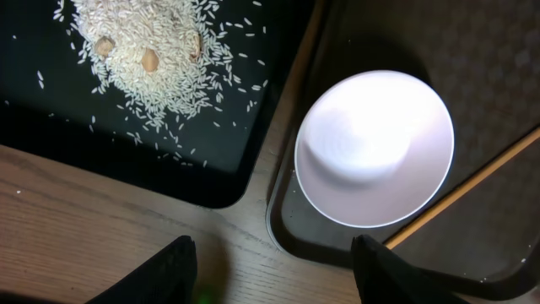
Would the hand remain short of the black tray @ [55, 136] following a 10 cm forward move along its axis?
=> Yes
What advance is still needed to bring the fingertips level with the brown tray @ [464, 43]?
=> 17.5 cm
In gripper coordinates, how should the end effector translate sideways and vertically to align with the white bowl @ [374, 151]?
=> Right 9.1 cm, down 3.4 cm
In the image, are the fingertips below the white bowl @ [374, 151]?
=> Yes
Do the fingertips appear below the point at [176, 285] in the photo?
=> No
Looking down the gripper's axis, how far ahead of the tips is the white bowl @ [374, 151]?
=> 14.9 cm
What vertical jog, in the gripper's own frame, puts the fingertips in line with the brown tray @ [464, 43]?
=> Up 5.4 cm
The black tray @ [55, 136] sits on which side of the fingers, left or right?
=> Left
